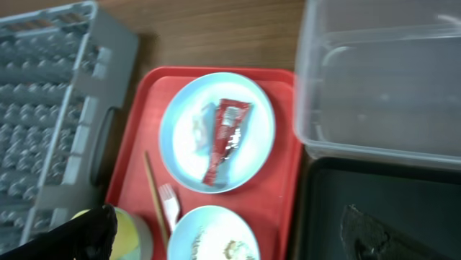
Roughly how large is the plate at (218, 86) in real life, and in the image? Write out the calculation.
Real span ≈ 18.4 cm
Opposite edges: (189, 188), (244, 77)
Span in the image = √((244 − 189)² + (188 − 77)²) = 124 px
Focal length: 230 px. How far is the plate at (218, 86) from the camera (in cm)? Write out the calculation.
Distance = focal length × real span ÷ span in the image = 230 × 18.4 ÷ 124 = 34.1 cm
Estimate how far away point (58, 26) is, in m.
0.480
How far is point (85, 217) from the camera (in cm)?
7.7
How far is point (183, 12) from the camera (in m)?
0.463
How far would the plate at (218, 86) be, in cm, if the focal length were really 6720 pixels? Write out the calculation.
Distance = focal length × real span ÷ span in the image = 6720 × 18.4 ÷ 124 = 997.2 cm
